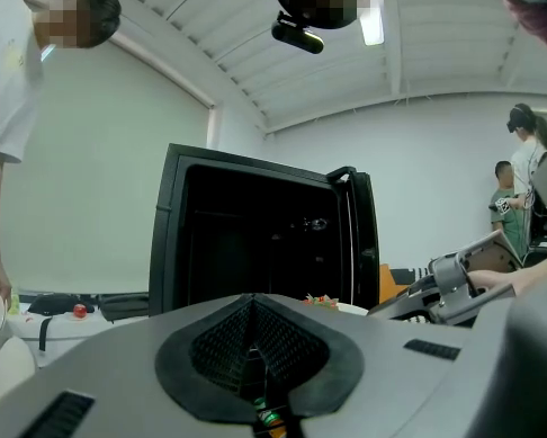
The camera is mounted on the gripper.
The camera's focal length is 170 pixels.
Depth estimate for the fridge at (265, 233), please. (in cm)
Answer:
60.1 centimetres
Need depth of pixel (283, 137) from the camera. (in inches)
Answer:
103.6 inches
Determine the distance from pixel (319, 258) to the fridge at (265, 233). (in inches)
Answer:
9.8 inches
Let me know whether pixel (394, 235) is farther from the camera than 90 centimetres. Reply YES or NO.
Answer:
YES
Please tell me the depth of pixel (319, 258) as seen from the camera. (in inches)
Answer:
15.6 inches
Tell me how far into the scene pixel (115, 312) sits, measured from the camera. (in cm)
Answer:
67.4 centimetres
